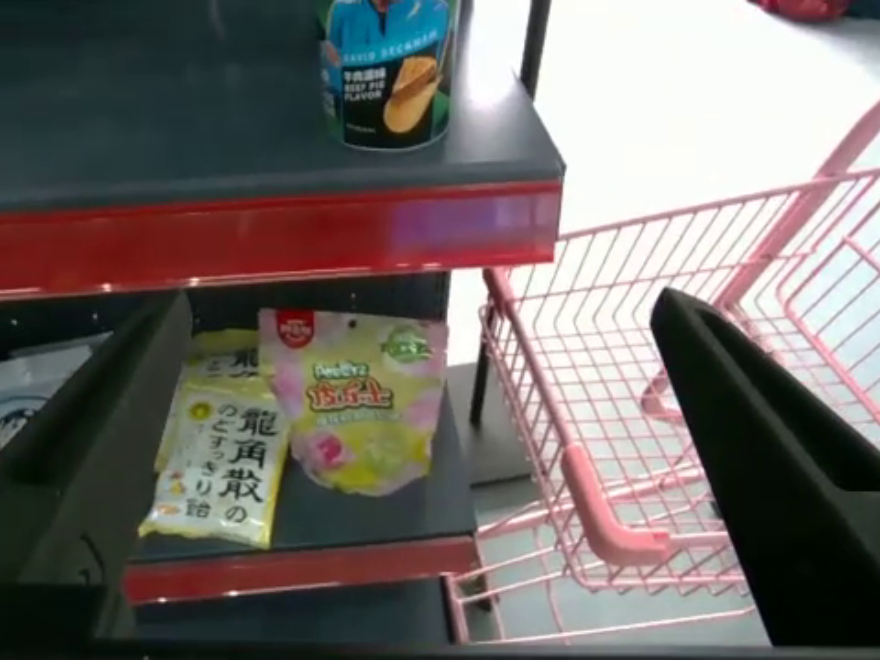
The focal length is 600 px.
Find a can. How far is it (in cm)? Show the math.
Position in the image: (387, 37)
Endpoints: (321, 75), (451, 75)
Size in the image = 451 - 321 = 130 px
True size ~ 6.0 cm
Depth = focal length * true size / size in the image = 600 * 6.0 / 130 = 27.7 cm
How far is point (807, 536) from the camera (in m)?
0.082
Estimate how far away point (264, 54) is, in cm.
39.4
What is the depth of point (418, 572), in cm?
61.2
